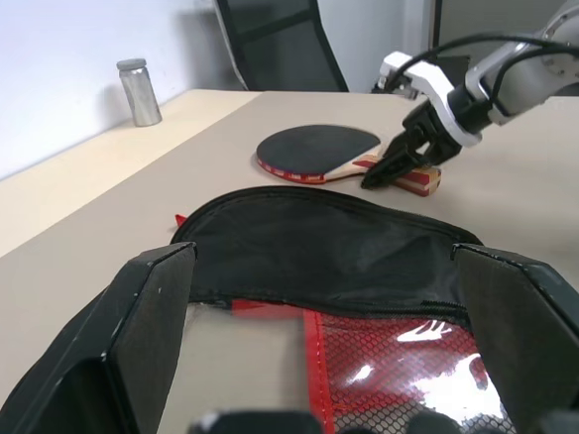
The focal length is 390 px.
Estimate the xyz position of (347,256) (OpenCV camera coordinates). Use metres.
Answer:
(0.047, 0.033, 0.325)

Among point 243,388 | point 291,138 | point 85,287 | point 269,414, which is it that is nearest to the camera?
point 269,414

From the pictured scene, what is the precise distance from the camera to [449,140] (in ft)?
1.209

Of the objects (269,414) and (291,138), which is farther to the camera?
(291,138)

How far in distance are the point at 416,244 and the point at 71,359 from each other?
0.304 metres

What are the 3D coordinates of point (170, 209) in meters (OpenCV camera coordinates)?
(-0.136, -0.008, 0.451)

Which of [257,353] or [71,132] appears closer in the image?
[257,353]

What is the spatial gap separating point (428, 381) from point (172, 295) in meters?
0.197

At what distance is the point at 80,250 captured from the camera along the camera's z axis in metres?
0.398

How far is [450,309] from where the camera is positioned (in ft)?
0.843

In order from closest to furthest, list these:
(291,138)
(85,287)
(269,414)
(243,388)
(269,414)
(243,388)
(85,287)
(291,138)

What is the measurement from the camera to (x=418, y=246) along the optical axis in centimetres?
32.6

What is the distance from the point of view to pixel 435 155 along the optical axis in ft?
1.271

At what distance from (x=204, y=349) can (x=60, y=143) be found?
564 millimetres

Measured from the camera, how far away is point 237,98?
84.9cm

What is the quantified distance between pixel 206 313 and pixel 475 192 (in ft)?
0.983

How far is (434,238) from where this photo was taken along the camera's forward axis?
0.332 metres

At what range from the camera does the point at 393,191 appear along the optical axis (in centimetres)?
43.5

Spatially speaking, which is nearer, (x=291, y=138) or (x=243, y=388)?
(x=243, y=388)

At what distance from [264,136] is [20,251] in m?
0.365

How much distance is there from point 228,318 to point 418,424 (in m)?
0.258

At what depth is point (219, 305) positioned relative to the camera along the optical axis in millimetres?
302

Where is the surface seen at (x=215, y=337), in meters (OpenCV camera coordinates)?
(-0.053, 0.086, 0.281)
